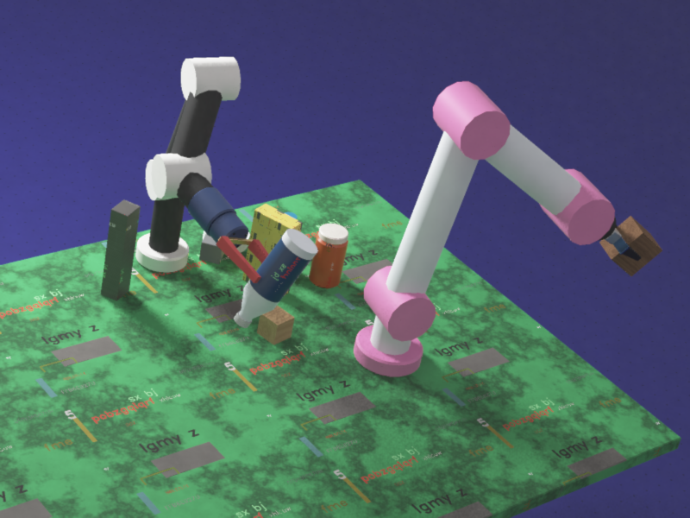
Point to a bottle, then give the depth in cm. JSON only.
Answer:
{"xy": [276, 275], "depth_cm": 302.8}

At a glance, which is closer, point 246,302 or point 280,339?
point 246,302

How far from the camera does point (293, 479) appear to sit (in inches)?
120.79

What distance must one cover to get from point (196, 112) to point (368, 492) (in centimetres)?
76.1

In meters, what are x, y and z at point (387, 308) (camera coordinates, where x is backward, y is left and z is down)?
(-3.306, -0.081, 0.094)

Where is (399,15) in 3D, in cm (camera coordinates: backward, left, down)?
(-660.2, -20.8, -92.0)

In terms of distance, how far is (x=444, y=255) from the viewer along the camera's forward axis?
12.449ft

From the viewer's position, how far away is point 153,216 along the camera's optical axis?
3.51 m

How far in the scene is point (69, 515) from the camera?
2.89 m

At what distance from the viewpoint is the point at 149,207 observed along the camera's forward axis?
16.834 ft

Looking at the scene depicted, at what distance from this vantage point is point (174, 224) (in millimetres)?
3507

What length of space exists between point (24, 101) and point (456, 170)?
2669 mm

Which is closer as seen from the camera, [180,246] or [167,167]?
[167,167]

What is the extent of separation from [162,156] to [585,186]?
79.6cm

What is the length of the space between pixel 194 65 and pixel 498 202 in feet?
8.05

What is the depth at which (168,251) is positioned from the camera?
3.54 meters

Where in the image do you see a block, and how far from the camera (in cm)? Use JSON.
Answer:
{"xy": [636, 243], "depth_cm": 350.9}

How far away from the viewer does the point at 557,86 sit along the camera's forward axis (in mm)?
6325

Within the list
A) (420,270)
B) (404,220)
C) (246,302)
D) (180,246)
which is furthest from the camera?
(404,220)
